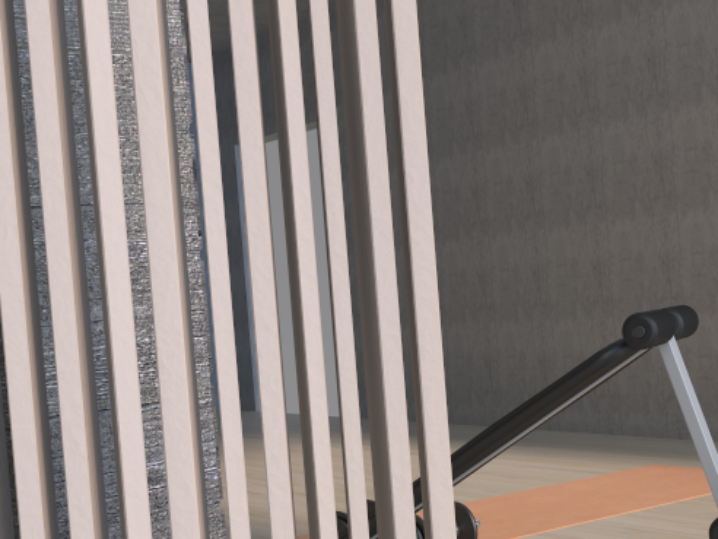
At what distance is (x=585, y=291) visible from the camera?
6.83 meters

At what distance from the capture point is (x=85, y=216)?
125 cm

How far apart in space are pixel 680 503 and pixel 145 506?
4.09m

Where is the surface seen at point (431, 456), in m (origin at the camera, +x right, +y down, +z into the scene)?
(0.05, 0.12, 0.83)

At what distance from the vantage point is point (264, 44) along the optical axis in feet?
31.6

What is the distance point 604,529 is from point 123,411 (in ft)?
12.1

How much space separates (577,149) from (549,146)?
0.22m

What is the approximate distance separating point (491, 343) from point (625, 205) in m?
1.39

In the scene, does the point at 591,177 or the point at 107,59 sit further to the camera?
the point at 591,177

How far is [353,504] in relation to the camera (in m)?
0.80

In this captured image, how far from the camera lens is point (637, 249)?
6.48m

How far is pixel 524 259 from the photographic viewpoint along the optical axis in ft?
23.8

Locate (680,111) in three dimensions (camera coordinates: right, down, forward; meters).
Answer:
(1.55, -0.76, 6.19)

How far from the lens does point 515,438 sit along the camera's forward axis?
3132 mm

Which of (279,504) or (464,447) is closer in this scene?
(279,504)

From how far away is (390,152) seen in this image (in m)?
8.33

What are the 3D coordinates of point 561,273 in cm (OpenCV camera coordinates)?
(110, 2, 699)

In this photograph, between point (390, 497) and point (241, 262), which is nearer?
point (390, 497)

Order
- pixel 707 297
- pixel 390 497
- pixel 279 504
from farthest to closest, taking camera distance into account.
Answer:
pixel 707 297, pixel 390 497, pixel 279 504

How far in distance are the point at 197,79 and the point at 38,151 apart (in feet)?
0.34

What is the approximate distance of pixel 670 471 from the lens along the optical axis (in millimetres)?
5294

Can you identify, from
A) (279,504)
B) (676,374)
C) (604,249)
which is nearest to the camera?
(279,504)

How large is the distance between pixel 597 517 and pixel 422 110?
3770mm
